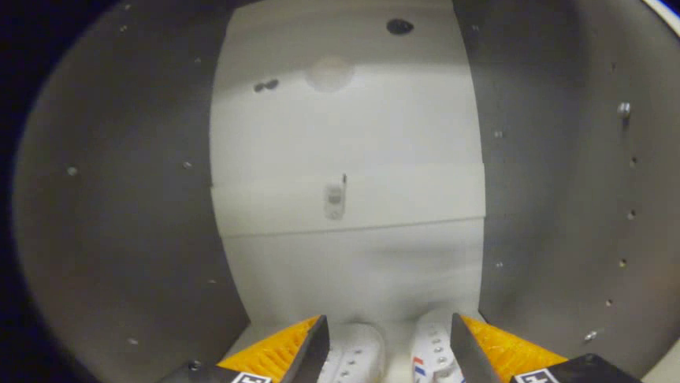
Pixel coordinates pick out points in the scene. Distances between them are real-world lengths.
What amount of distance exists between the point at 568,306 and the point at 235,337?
1.258 ft

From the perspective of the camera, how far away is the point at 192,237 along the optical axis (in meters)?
0.267

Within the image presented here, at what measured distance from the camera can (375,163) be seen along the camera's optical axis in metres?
0.299

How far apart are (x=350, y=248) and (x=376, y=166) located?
0.117 meters

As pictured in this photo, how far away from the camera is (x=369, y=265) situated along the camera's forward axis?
0.305m

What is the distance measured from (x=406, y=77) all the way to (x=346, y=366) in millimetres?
375

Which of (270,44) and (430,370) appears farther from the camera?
(270,44)

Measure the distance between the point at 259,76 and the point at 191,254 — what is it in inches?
10.57

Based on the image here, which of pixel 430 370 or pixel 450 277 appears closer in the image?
pixel 430 370

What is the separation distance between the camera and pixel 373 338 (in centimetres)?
24.1

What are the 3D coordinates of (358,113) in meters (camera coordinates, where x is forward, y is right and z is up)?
(0.301, 0.019, 0.109)

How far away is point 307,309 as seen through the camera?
0.322m

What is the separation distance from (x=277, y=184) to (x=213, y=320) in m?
0.212

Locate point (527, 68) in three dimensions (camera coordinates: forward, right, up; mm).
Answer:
(145, 140, 122)

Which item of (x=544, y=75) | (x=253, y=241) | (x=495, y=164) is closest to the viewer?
(x=544, y=75)

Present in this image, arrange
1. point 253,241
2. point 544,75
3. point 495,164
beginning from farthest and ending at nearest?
point 253,241, point 495,164, point 544,75

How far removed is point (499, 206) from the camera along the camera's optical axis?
23.6 cm

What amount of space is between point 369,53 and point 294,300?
39.0 cm

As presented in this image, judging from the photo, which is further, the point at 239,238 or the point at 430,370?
the point at 239,238

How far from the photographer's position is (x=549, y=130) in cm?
13.6

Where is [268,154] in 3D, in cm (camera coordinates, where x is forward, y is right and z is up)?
(31.5, -9.1, 5.4)

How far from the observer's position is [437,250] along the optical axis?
0.293 m

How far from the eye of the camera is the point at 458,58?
10.97 inches
